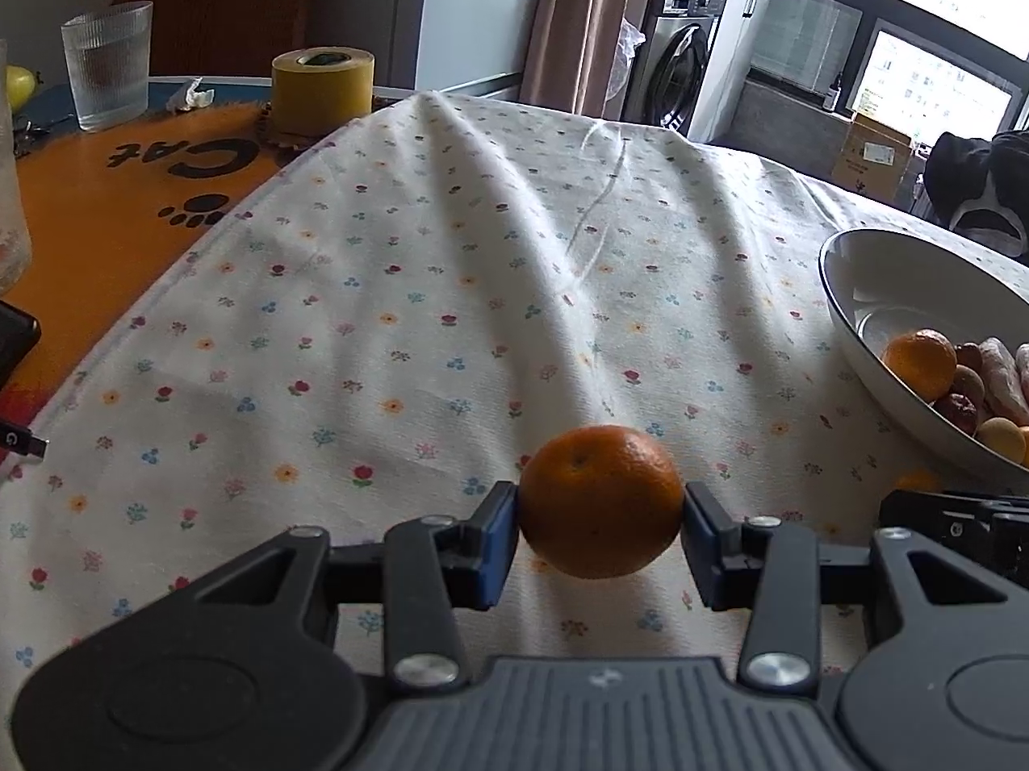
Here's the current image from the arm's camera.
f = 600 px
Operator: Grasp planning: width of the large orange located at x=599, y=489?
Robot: Approx. 3.6 cm
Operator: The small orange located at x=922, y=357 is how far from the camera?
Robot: Approx. 24.9 cm
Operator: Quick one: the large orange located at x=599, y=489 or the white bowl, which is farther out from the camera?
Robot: The white bowl
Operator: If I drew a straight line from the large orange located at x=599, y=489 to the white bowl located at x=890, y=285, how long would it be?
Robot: Approx. 28.4 cm
